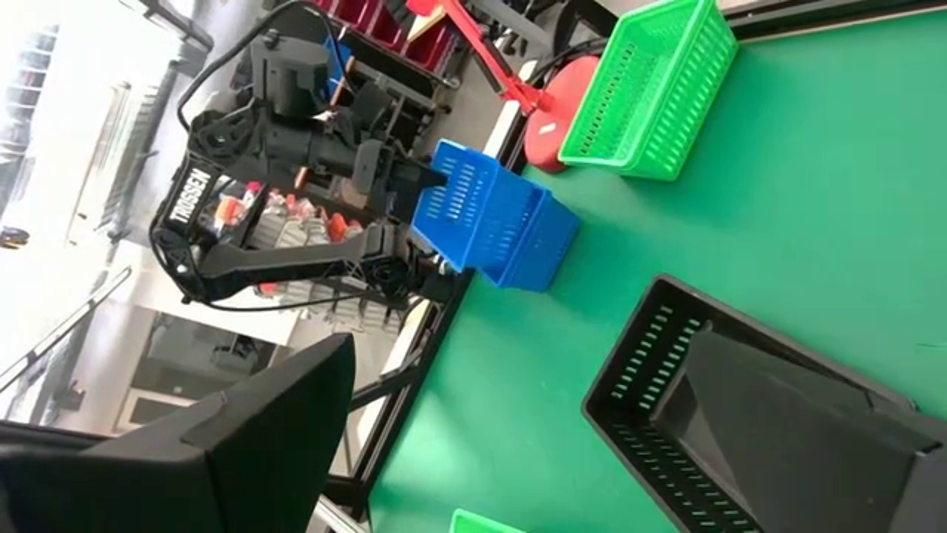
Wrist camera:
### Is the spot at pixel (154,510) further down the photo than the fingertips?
yes

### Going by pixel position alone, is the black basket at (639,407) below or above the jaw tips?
below

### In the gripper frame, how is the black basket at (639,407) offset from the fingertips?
10.5 cm right; 15.4 cm down; 18.6 cm forward

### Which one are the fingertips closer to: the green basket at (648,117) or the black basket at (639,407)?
black basket

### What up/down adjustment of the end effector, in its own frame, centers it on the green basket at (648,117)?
3.6 cm up

